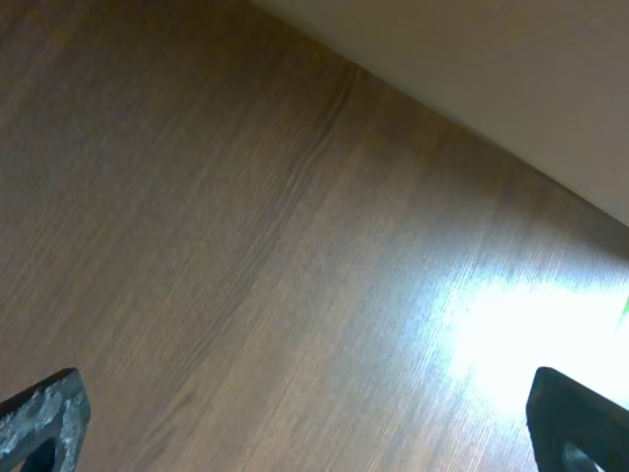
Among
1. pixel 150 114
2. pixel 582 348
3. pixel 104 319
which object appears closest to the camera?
pixel 104 319

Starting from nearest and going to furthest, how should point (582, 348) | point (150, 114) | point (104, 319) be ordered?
point (104, 319)
point (150, 114)
point (582, 348)

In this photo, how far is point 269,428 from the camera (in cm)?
39.8

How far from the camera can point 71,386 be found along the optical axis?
8.8 cm

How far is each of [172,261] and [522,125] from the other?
14.51 inches

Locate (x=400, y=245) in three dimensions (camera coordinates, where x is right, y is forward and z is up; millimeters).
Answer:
(89, 442, -10)

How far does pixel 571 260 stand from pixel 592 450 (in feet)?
1.530

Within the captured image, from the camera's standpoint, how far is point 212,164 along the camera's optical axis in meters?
0.420

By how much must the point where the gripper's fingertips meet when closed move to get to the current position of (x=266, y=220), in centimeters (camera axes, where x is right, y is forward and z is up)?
(-4.6, 32.7, 5.0)

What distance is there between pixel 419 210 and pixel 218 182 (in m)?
0.210

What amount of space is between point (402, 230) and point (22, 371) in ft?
1.242

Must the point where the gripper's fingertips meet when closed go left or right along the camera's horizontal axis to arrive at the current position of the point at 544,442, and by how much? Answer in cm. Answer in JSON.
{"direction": "right", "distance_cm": 4.9}

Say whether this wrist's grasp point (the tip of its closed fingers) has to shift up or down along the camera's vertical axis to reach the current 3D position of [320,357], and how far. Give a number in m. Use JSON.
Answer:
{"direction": "down", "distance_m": 0.083}

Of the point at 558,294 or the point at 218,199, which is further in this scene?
the point at 558,294

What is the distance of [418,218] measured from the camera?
0.449 meters

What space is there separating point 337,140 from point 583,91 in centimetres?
22.1

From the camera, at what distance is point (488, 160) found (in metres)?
0.471

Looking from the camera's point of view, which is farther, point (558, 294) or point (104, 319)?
point (558, 294)

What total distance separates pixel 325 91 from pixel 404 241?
17.9 centimetres

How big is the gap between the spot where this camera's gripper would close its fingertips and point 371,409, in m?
0.353

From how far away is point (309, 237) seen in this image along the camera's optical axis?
1.402 feet

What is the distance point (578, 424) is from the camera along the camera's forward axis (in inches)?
3.04

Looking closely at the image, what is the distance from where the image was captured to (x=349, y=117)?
0.450m

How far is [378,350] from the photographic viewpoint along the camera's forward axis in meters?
0.425

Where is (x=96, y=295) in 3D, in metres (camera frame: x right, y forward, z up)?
(-0.200, 0.387, -0.055)

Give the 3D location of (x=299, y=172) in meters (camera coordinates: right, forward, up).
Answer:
(-0.015, 0.434, 0.065)

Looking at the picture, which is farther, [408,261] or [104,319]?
[408,261]
